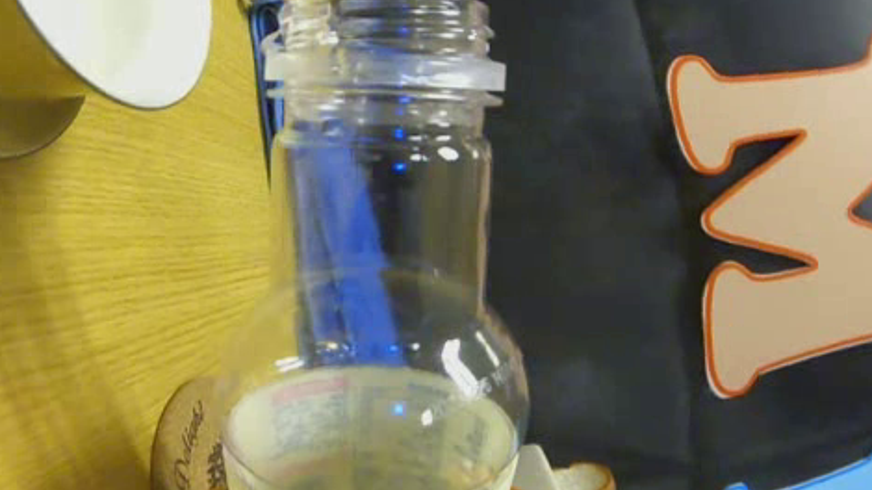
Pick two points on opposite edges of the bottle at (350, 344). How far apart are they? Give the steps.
Physical size ≈ 5.2 cm
Endpoints: (230, 344), (512, 344)
Size in pixels = 512 − 230 = 282 px
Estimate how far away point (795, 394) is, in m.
0.467
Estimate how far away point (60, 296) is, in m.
0.171
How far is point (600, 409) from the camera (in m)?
0.518
